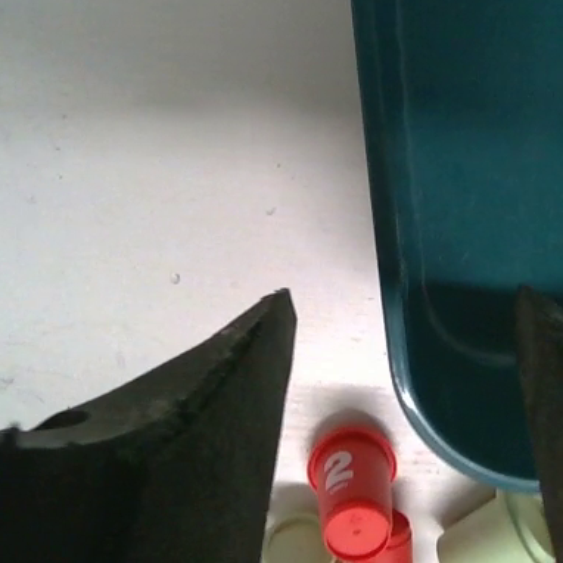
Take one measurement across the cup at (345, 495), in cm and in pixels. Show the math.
True size ≈ 2.8 cm
Edges: (317, 495), (391, 495)
Apparent size = 391 - 317 = 74 px
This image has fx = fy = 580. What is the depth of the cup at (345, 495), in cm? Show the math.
Depth = focal length · true size / apparent size = 580 · 2.8 / 74 = 21.9 cm
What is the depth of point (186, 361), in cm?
10.2
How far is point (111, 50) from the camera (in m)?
0.205
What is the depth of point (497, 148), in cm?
21.4
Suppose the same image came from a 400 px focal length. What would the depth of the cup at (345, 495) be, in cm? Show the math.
Depth = focal length · true size / apparent size = 400 · 2.8 / 74 = 15.1 cm
